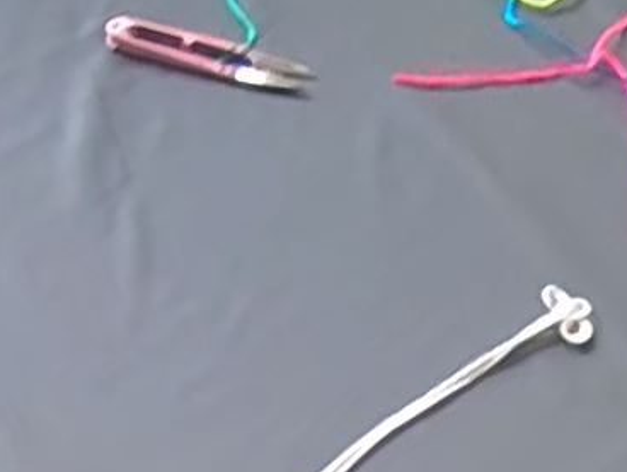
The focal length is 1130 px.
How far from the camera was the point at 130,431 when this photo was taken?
42.4 cm

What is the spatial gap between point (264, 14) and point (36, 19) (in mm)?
116

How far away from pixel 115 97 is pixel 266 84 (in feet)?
0.243

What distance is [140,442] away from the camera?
1.383 ft

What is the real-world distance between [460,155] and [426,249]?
0.064 meters

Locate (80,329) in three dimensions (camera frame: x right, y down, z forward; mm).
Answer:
(-93, 38, 449)

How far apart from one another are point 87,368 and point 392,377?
0.119 meters

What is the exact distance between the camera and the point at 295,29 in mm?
573

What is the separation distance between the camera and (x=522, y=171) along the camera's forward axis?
1.699 feet

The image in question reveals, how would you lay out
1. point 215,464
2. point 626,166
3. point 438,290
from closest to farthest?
1. point 215,464
2. point 438,290
3. point 626,166

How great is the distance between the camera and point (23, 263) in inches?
18.43

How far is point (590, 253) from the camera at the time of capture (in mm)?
489

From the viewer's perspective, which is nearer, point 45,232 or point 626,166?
point 45,232

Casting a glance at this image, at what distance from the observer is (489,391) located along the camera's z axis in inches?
17.49

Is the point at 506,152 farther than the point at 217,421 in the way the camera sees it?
Yes

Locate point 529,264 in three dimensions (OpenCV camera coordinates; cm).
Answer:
(9.1, 1.2, 48.0)

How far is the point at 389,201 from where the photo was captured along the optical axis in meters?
0.496

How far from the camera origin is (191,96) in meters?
0.544

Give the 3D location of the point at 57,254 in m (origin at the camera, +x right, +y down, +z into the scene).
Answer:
(-0.108, 0.008, 0.470)

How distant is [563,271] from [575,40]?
0.159 meters

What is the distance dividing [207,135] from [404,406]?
0.165m

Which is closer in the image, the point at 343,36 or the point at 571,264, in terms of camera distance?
the point at 571,264

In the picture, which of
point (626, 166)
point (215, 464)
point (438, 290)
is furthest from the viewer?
point (626, 166)
